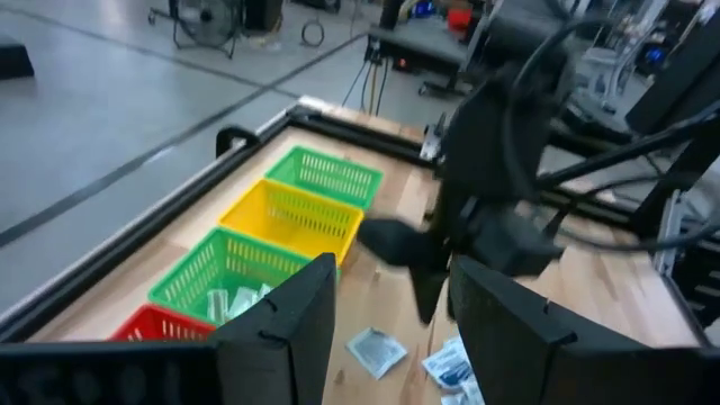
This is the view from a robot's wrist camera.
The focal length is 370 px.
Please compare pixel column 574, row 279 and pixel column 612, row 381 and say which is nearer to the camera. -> pixel column 612, row 381
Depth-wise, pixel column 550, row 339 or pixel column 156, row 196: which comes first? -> pixel column 550, row 339
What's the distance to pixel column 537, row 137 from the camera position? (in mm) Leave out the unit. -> 228
